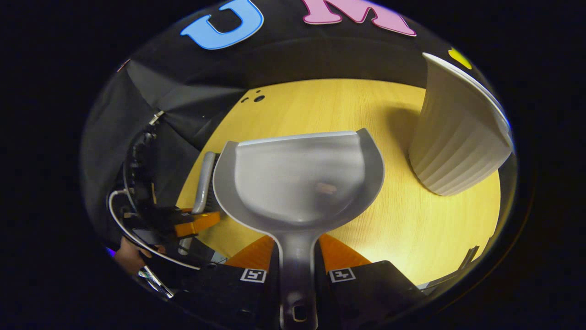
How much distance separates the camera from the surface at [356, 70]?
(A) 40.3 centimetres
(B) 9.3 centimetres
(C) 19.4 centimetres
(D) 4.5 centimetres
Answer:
(A) 40.3 centimetres
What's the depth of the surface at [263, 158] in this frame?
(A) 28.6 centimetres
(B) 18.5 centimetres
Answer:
(B) 18.5 centimetres
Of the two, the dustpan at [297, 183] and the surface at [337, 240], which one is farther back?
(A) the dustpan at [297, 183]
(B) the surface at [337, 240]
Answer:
(A) the dustpan at [297, 183]
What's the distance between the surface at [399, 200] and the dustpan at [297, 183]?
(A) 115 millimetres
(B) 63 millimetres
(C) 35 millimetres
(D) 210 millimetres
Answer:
(D) 210 millimetres
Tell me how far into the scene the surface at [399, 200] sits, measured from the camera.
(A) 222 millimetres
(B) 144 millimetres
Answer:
(A) 222 millimetres
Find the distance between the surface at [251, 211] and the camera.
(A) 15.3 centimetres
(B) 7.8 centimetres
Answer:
(A) 15.3 centimetres
